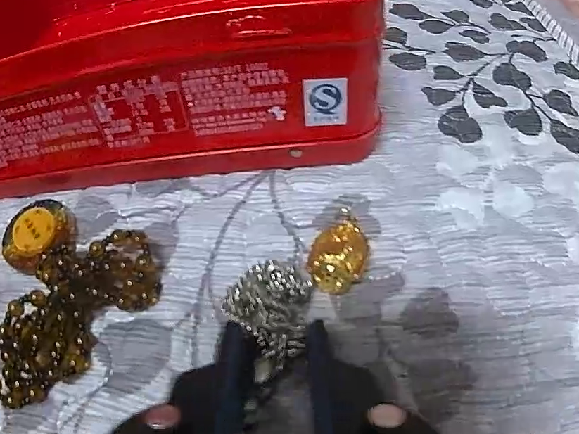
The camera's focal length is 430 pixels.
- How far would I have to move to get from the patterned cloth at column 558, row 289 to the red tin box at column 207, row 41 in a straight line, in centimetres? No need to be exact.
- About 14 cm.
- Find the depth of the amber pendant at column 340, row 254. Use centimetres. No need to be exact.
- About 14 cm.
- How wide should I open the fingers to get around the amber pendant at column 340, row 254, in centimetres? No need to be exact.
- About 2 cm.
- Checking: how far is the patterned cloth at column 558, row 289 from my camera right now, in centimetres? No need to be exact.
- About 12 cm.
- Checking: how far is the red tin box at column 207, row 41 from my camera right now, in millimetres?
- About 124 mm.
